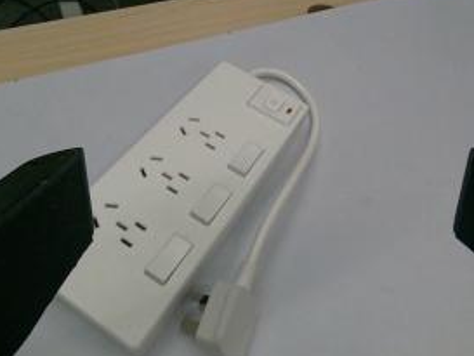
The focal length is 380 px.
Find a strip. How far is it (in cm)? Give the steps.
Pixel: (184, 202)
Endpoints: (120, 159), (224, 231)
Apparent size = √((224 − 120)² + (231 − 159)²) = 126 px
Physical size ≈ 8.6 cm
Distance = focal length × physical size ÷ apparent size = 380 × 8.6 ÷ 126 = 25.9 cm
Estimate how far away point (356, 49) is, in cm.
39.5
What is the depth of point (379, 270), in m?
0.259
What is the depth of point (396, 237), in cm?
27.5
